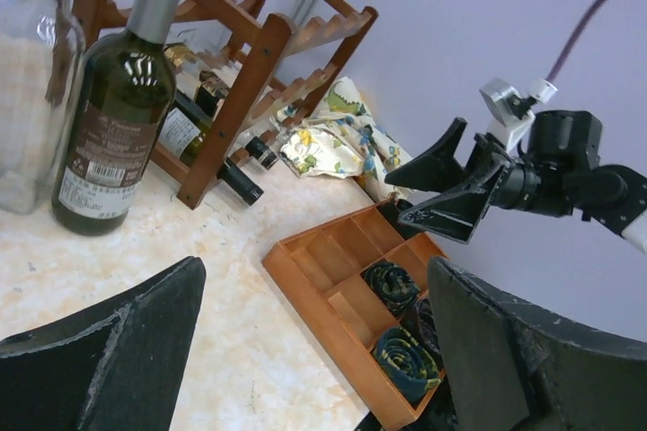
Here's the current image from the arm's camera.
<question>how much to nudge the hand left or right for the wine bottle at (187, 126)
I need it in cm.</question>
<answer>left 16.8 centimeters</answer>
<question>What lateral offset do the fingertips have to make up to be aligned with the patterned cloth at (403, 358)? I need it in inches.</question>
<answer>right 4.4 inches</answer>
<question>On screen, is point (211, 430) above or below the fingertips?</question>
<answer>below</answer>
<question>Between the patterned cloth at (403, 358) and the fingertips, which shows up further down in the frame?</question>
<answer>the patterned cloth at (403, 358)</answer>
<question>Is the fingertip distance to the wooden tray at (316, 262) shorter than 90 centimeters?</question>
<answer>yes</answer>
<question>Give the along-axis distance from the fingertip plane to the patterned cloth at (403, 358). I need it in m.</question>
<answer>0.094 meters</answer>
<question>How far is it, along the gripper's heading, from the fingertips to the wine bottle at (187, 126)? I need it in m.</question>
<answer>0.340 meters</answer>
